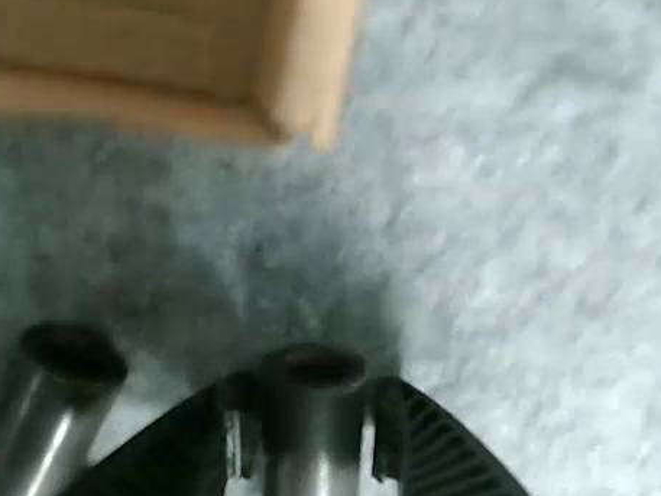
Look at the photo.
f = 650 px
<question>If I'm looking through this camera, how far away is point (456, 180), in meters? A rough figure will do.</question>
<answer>0.11 m.</answer>
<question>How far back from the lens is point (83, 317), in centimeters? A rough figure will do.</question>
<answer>11 cm.</answer>
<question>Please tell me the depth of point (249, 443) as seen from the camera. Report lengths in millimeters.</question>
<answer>108 mm.</answer>
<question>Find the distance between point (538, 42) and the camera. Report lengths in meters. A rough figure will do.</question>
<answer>0.11 m.</answer>
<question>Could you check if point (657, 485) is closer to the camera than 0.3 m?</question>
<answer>Yes.</answer>
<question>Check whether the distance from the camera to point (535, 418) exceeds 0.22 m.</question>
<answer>No.</answer>
